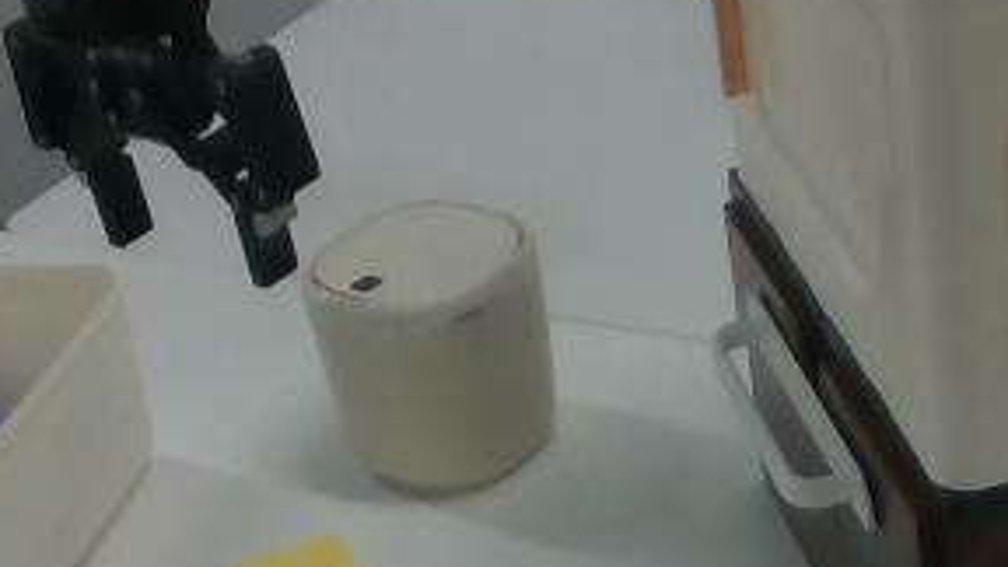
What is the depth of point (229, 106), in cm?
83.0
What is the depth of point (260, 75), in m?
0.832
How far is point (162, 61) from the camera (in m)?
0.843
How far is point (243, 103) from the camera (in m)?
0.827
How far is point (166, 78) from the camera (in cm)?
84.7
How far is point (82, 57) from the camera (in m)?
0.874
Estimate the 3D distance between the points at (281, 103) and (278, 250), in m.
0.066
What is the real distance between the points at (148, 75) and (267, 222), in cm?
7.5
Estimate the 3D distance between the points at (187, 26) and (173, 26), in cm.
0.6
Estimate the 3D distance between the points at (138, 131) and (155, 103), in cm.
3.2
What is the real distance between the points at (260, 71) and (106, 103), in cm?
8.5
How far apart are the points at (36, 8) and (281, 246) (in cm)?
13.4
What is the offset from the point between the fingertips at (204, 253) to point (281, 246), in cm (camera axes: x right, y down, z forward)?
4.0, 0.1, -4.2
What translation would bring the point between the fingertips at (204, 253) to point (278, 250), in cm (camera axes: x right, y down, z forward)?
3.9, 0.3, -4.3
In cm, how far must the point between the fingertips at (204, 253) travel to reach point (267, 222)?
6.4
